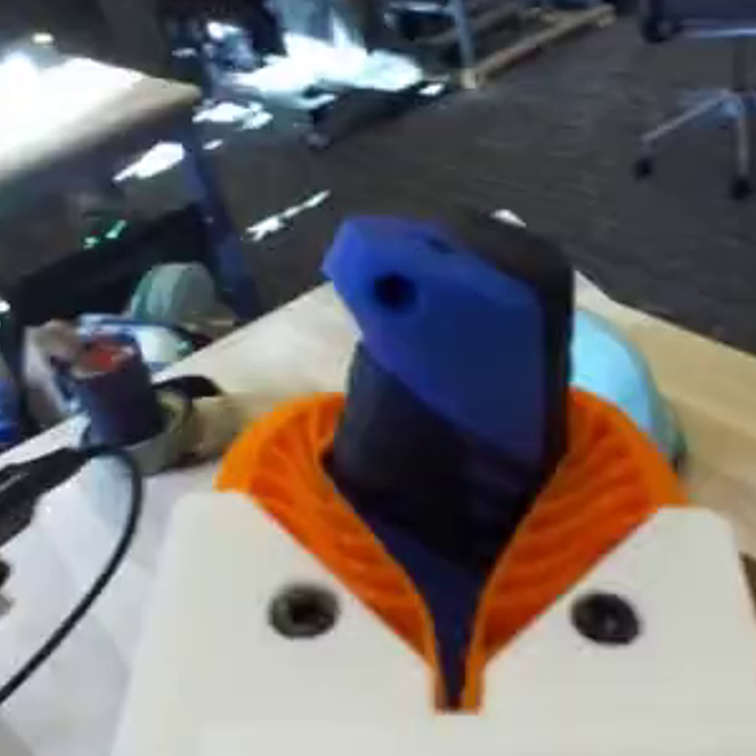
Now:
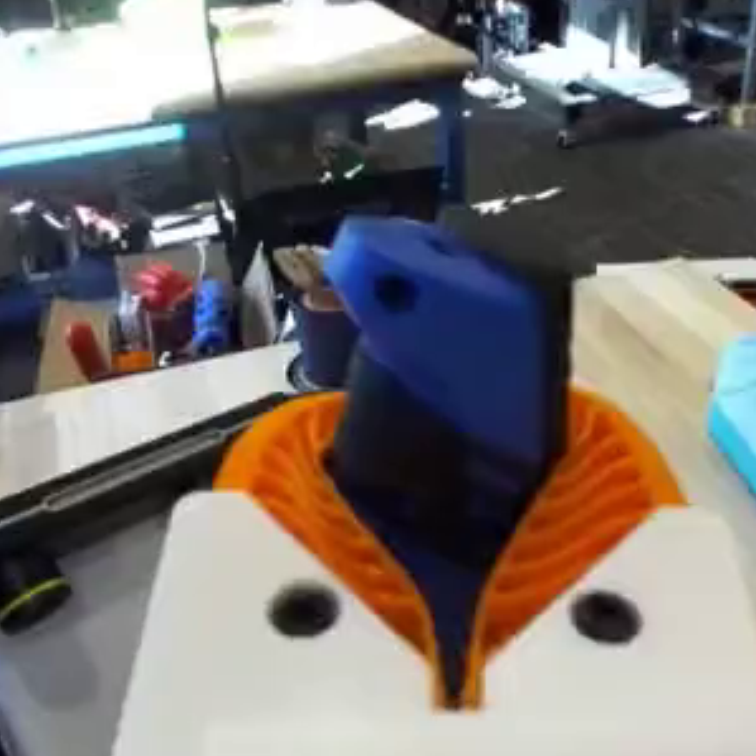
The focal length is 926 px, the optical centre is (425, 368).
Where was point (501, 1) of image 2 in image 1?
[214, 26]
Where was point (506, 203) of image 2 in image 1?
[281, 219]
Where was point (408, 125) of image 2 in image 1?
[162, 169]
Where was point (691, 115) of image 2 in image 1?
[427, 89]
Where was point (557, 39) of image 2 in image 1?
[280, 49]
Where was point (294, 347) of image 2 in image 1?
[83, 418]
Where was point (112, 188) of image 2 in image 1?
out of view
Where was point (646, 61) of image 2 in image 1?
[370, 50]
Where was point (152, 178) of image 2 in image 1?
out of view
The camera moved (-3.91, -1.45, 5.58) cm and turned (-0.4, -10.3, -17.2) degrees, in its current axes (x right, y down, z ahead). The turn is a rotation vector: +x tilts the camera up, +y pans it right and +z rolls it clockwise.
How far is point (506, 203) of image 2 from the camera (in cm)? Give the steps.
In image 1: (281, 219)
Lens distortion: small
Corrected for the turn = (281, 219) rotated by (0.4, 10.3, 17.2) degrees = (497, 203)
Disparity in x = 497 − 506 = -9 px, too small to triangulate
Depth by eye ≈ 353.4 cm
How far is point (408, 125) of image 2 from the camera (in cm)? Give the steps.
In image 1: (162, 169)
Lens distortion: small
Corrected for the turn = (162, 169) rotated by (0.4, 10.3, 17.2) degrees = (401, 125)
Disparity in x = 401 − 408 = -7 px, too small to triangulate
Depth by eye ≈ 377.8 cm
